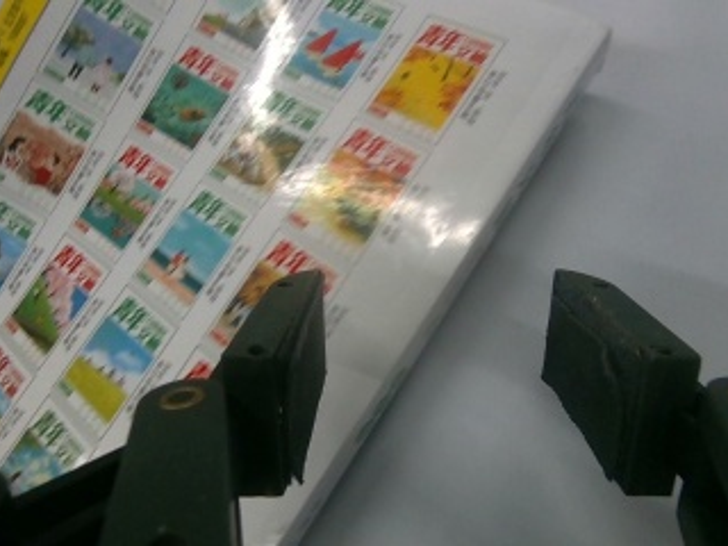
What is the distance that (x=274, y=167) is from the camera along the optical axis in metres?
0.149

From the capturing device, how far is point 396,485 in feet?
0.414

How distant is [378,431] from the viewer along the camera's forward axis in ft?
0.439

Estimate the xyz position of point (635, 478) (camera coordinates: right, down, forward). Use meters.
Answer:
(0.038, 0.029, 0.066)

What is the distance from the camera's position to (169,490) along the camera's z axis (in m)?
0.052

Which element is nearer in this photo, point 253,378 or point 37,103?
point 253,378

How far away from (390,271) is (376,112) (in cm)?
4.6

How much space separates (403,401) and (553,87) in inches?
3.58

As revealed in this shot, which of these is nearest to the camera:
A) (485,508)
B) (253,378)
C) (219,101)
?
(253,378)

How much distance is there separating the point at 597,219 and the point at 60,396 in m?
0.170

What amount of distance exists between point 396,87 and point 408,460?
4.00 inches

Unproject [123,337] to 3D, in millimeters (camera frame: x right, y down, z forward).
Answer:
(-74, 20, 157)

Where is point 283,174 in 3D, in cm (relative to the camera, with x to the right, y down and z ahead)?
(-2.3, -2.9, 14.7)

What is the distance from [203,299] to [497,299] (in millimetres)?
85

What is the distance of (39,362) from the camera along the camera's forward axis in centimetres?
16.7

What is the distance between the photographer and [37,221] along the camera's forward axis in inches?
7.06

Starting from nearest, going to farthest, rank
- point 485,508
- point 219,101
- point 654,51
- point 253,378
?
point 253,378, point 485,508, point 654,51, point 219,101

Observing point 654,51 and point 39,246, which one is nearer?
point 654,51

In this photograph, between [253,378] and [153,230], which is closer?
[253,378]

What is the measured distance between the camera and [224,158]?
0.512ft

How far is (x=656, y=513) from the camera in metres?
0.099

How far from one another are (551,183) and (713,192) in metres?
0.039

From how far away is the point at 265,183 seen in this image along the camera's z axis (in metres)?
0.149
